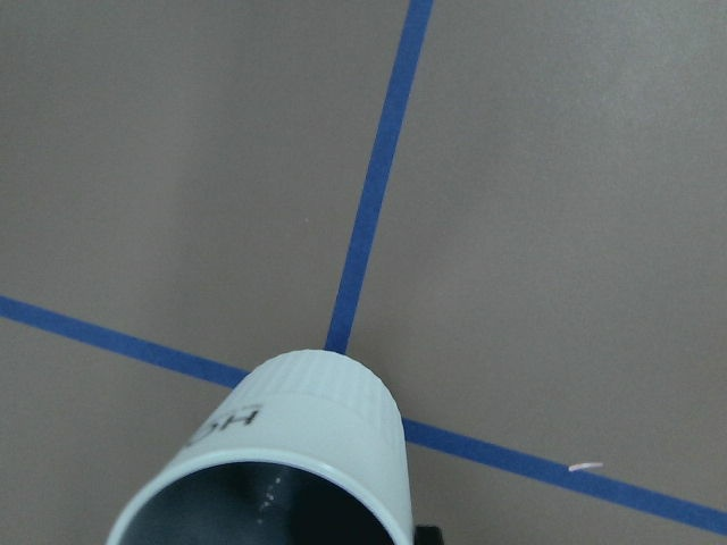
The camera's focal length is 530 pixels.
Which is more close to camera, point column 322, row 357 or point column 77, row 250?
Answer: Point column 322, row 357, by the look of it.
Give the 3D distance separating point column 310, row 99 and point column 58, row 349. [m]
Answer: roughly 0.169m
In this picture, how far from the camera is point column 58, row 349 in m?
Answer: 0.253m or so.
